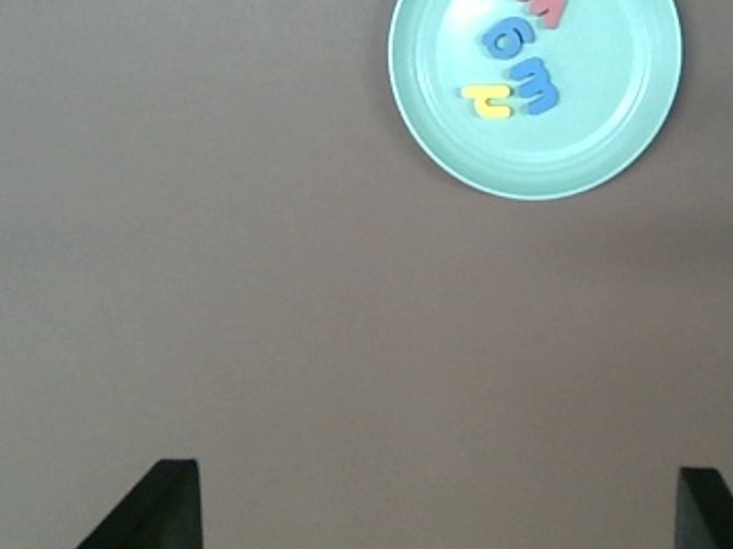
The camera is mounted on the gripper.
Point [214, 504] and the green plate at [441, 5] sit about 44.5 cm from each other.
distance from point [368, 295] to point [282, 543] is roughly 23.3 cm
Comparing how far point [282, 543] and the green plate at [441, 5] are from the camera, the nearer is the green plate at [441, 5].
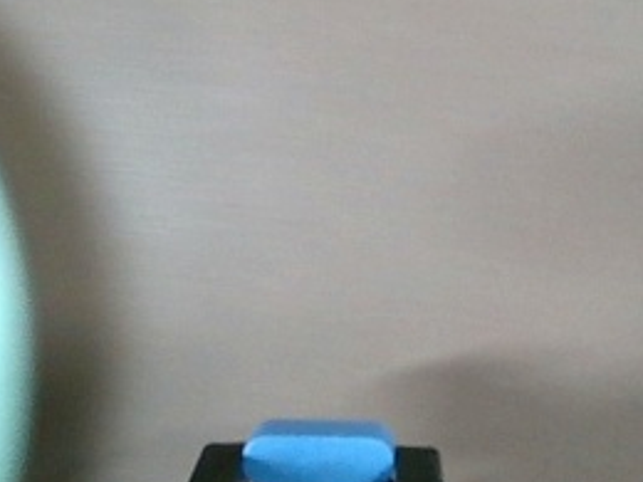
Point [92, 446] and point [614, 67] sit about 14.1 cm from each other.
distance from point [85, 332] to point [181, 342] is roughly 2.2 cm
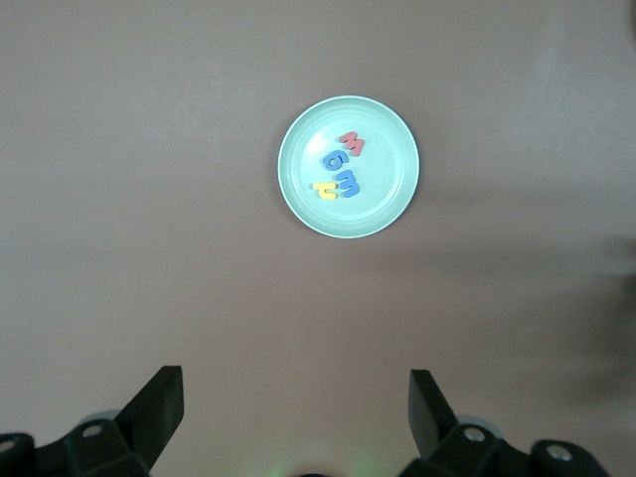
Point [479, 98] and the green plate at [397, 199] sit about 17.9 cm from each other.
distance from point [319, 393] to point [254, 387] is roughly 11.1 cm
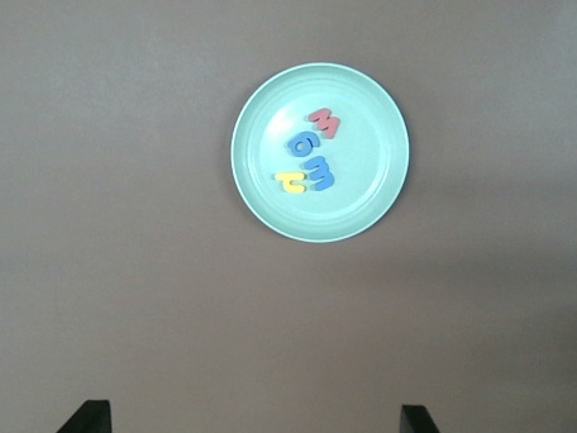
The table at [256, 423] and the green plate at [260, 189] sit about 31.3 cm from each other.
distance from point [235, 17] to point [529, 32] is roughly 32.5 cm
